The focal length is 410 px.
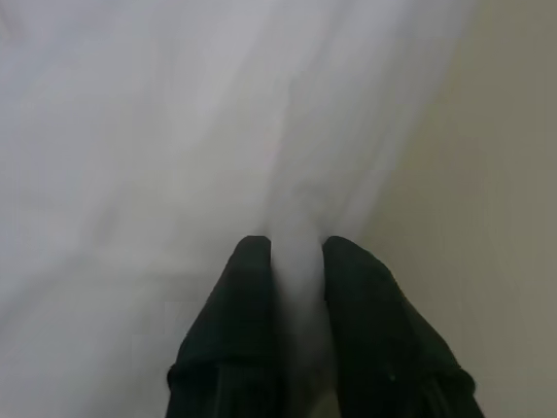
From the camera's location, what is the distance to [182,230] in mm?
100

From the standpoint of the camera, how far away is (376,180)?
0.100 meters

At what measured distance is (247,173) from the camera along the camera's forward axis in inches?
3.96

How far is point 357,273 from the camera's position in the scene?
7.4 centimetres

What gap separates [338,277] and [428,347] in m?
0.019

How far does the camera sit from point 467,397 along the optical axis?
6.1 centimetres

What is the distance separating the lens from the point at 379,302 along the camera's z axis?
7.0 centimetres

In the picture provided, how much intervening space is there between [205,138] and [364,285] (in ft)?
0.185

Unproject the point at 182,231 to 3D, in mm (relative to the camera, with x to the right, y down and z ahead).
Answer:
(-24, 6, 100)

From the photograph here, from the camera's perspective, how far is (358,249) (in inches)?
2.97

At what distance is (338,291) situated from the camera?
0.239ft

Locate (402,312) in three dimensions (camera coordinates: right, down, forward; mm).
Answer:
(21, 18, 68)

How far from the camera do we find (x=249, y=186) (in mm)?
100

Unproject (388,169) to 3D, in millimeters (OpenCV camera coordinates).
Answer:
(27, -10, 101)
